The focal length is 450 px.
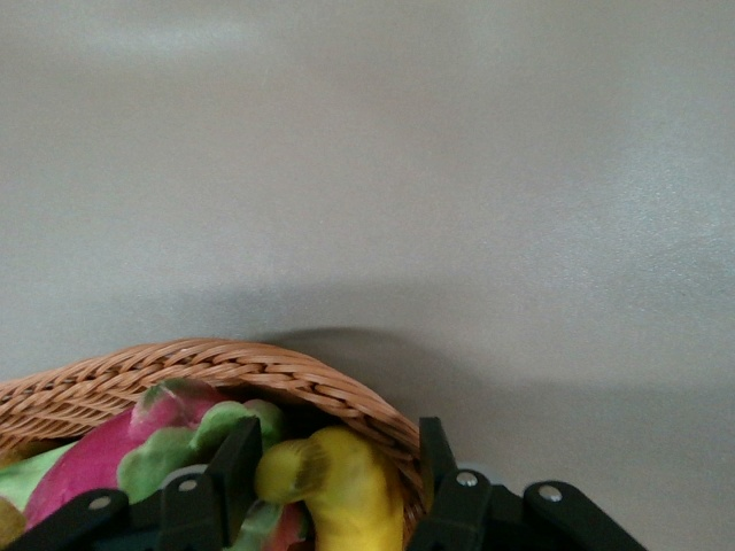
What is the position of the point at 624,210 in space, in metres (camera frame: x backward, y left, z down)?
(-0.207, -0.119, -0.031)

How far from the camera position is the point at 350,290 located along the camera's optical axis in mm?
235

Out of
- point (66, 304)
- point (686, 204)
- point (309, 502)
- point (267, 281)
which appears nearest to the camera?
point (309, 502)

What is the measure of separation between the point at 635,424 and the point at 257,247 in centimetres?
20.8

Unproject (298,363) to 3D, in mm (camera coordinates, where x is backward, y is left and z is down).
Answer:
(-174, 28, 34)

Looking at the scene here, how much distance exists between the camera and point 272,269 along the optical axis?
24.5 cm

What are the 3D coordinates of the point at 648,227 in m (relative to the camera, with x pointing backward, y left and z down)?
(-0.204, -0.129, -0.023)

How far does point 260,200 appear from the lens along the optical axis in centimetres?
24.7

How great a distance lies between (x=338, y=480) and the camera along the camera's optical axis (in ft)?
0.502

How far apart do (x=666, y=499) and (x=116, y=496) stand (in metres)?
0.223

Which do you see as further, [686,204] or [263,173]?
[263,173]

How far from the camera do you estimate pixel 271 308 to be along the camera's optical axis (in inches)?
9.63

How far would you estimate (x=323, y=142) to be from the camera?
0.240 meters

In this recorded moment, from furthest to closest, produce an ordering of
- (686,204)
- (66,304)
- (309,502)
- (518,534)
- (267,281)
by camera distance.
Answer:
(66,304), (267,281), (686,204), (309,502), (518,534)

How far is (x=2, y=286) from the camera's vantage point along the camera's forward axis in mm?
286

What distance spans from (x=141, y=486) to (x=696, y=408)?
22.8cm

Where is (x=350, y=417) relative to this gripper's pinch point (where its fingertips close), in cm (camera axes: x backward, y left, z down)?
(-0.2, -0.3, -0.8)

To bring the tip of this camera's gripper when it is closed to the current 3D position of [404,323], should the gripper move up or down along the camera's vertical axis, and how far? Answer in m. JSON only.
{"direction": "up", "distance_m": 0.036}

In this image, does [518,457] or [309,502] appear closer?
[309,502]

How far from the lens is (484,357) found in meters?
0.219

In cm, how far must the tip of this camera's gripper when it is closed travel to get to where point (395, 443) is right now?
2.1

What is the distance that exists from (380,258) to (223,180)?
10.2 cm

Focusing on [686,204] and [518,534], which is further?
[686,204]

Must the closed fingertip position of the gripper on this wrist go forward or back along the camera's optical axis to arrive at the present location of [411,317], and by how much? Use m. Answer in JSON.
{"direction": "forward", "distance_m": 0.064}

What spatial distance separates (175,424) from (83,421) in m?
0.118

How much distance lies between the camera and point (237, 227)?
25.0 cm

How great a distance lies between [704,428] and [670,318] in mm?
51
